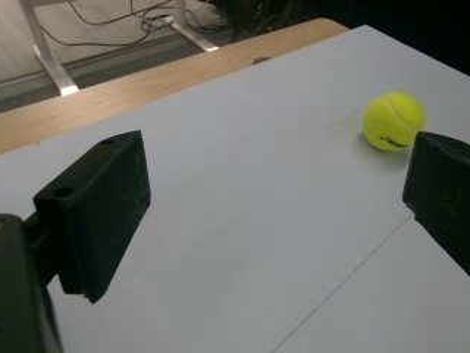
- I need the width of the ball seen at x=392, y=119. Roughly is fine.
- About 6 cm.
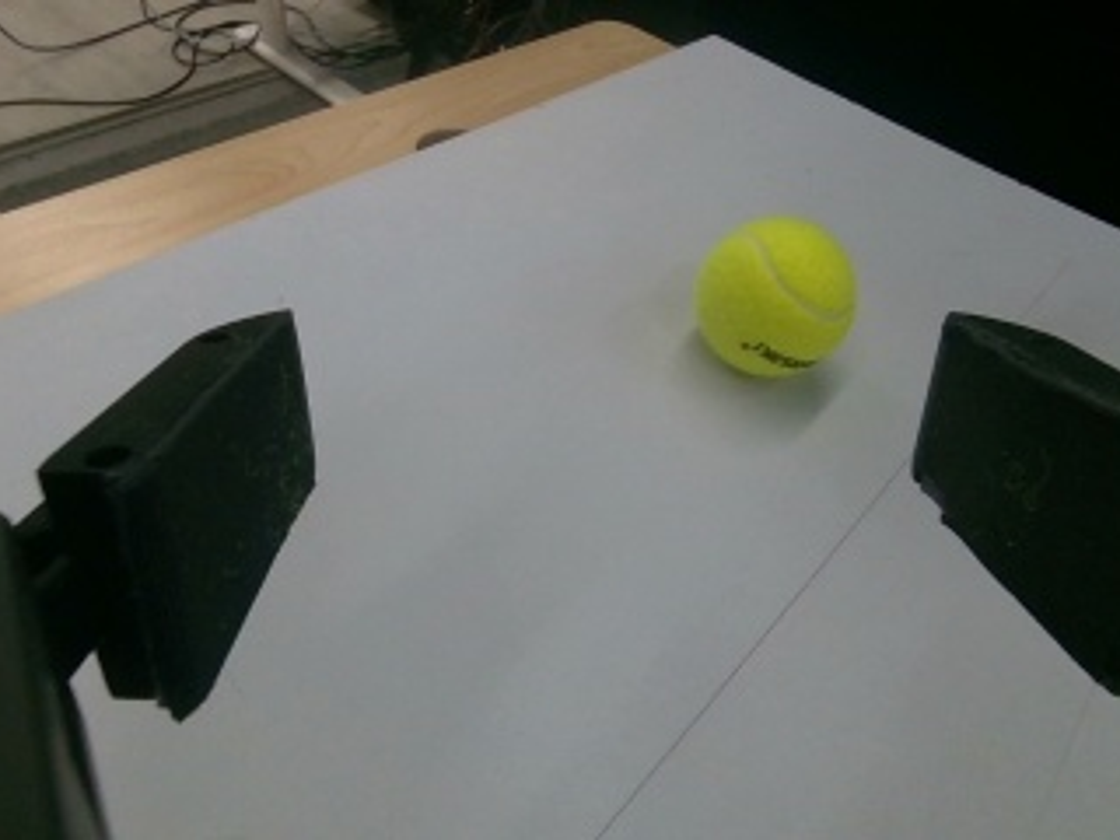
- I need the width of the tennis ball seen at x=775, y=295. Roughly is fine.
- About 6 cm.
